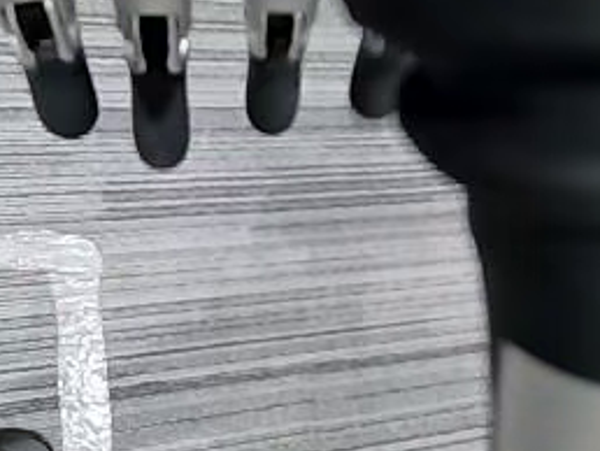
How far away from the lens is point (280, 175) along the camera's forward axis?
638mm

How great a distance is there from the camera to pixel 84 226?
0.562 metres

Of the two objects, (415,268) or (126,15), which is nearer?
(126,15)

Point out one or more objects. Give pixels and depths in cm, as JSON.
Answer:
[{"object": "taped floor square", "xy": [80, 361], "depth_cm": 54.2}]

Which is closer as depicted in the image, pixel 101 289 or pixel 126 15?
pixel 126 15

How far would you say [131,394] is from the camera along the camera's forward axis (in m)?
0.553

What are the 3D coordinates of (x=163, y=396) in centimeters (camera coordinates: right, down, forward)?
(-11.2, 14.1, 56.3)

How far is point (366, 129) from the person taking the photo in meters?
0.682

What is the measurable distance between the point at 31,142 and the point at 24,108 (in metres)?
0.029

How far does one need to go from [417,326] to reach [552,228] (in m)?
0.619

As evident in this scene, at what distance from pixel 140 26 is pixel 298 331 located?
0.489 m

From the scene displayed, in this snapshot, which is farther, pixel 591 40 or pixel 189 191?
pixel 189 191

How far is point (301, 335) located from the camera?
619 mm

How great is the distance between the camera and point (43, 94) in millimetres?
155

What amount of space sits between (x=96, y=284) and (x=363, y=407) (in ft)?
0.862

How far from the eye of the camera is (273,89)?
178mm

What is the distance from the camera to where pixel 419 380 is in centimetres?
66.1

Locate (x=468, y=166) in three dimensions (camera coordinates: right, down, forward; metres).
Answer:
(0.016, -0.005, 0.068)
